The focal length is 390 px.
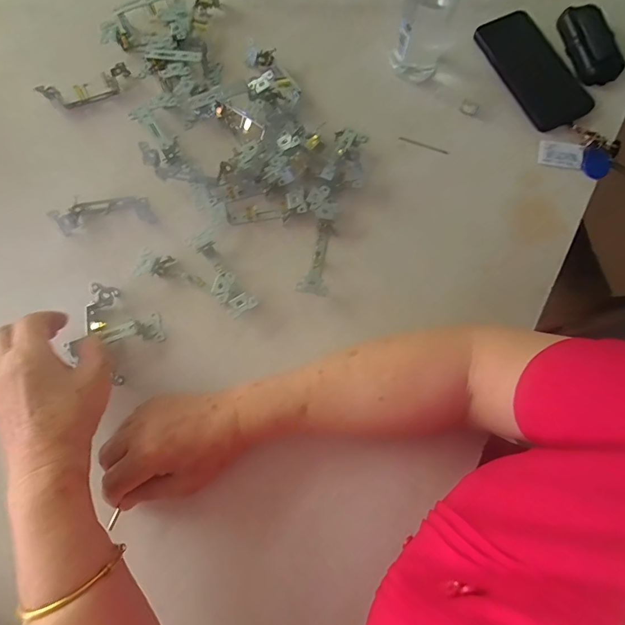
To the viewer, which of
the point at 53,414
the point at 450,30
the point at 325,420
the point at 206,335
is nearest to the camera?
the point at 53,414

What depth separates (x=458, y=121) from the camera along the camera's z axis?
0.477 m

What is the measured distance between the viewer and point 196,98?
18.25 inches

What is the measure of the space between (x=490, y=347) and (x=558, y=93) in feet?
1.303

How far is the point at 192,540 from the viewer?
367 mm

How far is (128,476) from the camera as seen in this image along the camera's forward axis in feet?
1.074

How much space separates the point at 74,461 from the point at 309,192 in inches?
13.12

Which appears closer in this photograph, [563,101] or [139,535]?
[139,535]

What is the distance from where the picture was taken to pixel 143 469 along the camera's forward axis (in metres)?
0.325

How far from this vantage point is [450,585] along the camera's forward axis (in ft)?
0.812

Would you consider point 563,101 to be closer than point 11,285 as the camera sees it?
No

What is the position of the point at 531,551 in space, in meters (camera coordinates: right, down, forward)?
(0.125, 0.136, 0.223)

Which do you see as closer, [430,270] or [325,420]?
[325,420]

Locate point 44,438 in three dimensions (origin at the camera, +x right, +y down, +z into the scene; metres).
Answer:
(-0.193, 0.090, 0.280)

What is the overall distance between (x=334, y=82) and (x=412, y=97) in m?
0.099

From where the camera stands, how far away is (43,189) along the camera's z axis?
458 mm

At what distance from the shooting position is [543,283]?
1.422ft

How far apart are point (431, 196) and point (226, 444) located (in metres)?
0.348

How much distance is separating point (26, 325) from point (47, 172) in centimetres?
23.5

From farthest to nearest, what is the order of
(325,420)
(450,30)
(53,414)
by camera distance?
(450,30) → (325,420) → (53,414)

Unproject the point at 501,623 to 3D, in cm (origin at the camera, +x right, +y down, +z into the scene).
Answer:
(10.1, 16.5, 20.7)

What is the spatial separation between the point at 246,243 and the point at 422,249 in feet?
0.649

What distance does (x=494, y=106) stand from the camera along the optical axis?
481mm
